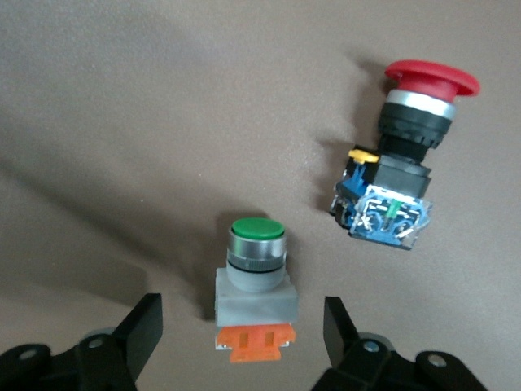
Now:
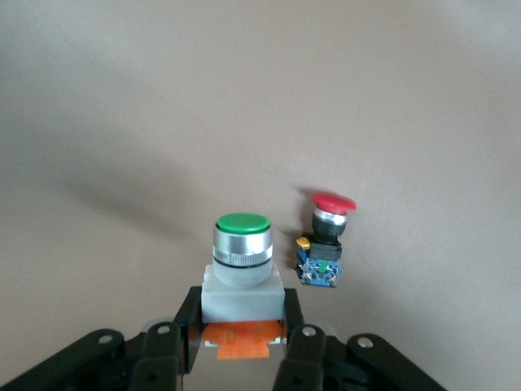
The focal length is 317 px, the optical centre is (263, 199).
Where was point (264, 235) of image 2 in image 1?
moved
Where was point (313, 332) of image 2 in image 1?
on the gripper
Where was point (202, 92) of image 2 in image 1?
out of view
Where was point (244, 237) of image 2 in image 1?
moved
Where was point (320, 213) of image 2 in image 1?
[402, 98]
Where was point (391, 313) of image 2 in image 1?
[472, 306]
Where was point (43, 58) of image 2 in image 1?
out of view
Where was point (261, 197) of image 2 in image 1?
[287, 65]
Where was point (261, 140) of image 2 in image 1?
out of view
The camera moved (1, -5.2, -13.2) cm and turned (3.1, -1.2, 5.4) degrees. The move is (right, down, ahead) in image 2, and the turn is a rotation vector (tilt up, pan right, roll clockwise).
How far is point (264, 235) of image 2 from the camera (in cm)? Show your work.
Match in image 1: it moved, so can't triangulate
Estimated depth ~ 13.9 cm
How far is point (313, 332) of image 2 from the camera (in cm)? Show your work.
Match in image 1: it moves with the camera, so can't triangulate
Estimated depth ~ 11.7 cm
